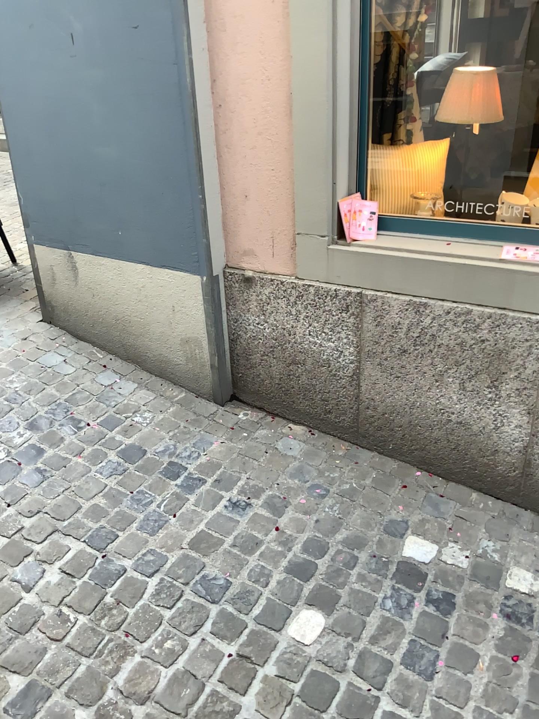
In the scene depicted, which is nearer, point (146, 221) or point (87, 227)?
point (146, 221)

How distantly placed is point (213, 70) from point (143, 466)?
4.82 ft

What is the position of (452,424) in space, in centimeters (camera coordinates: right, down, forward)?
(67, 26, 216)

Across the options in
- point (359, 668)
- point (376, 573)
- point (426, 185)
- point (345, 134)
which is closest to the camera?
point (359, 668)

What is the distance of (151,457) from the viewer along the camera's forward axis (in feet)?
7.62

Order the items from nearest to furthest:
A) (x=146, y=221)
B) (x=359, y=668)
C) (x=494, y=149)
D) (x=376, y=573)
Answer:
1. (x=359, y=668)
2. (x=376, y=573)
3. (x=146, y=221)
4. (x=494, y=149)

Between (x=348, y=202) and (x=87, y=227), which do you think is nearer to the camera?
(x=348, y=202)

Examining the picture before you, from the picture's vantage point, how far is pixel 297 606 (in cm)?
176

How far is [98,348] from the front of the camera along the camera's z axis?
2.97 m

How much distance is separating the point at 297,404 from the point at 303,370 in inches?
6.5

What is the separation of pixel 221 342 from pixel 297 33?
121 centimetres

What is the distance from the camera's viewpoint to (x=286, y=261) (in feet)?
7.53

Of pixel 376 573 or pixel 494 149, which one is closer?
pixel 376 573

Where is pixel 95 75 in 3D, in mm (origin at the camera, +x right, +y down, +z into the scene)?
(-664, -1060, 2289)

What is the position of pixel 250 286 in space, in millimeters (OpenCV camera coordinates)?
(-75, -265, 2422)

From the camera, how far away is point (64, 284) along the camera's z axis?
9.64ft

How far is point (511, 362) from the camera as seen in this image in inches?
77.0

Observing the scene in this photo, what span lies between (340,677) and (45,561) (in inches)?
37.8

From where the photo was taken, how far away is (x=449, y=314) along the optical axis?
2014 mm

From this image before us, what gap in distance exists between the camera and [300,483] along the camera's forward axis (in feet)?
7.31

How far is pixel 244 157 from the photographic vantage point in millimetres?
2201

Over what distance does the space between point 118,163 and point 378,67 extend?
1.08 m

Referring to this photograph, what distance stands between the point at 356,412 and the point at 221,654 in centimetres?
105
